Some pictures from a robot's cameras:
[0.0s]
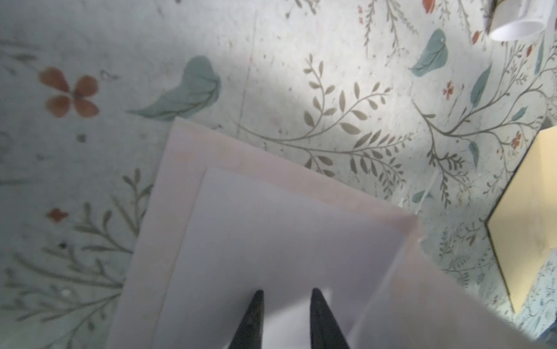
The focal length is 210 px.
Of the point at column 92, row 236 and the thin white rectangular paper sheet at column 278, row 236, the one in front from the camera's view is the point at column 92, row 236.
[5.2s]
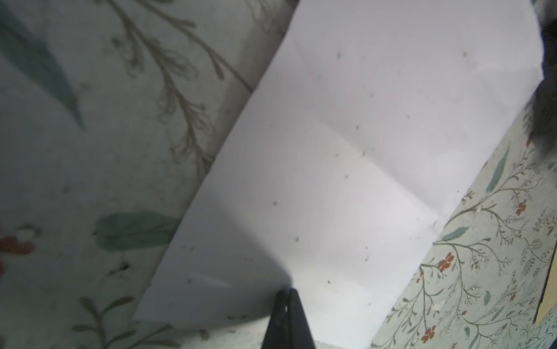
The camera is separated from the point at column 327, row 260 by 9.8 centimetres.
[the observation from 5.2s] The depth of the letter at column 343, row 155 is 8.4 centimetres.
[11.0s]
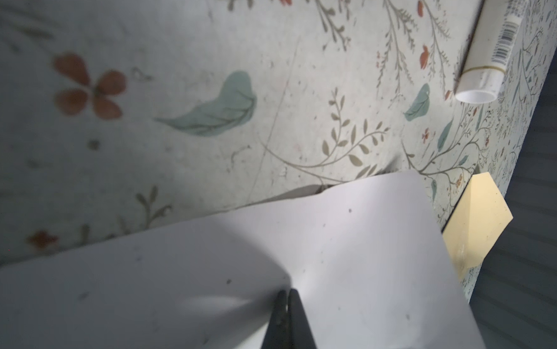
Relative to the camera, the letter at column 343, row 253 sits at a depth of 11.1 centimetres.
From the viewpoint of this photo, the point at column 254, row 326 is 8.4 centimetres away.
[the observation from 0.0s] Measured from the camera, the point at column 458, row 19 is 12.2 centimetres away.
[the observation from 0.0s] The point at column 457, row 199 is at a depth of 15.8 centimetres.
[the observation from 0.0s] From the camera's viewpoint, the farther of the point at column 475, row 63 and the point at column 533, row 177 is the point at column 533, row 177.
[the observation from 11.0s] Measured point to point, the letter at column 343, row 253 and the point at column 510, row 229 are 65.0 centimetres apart.
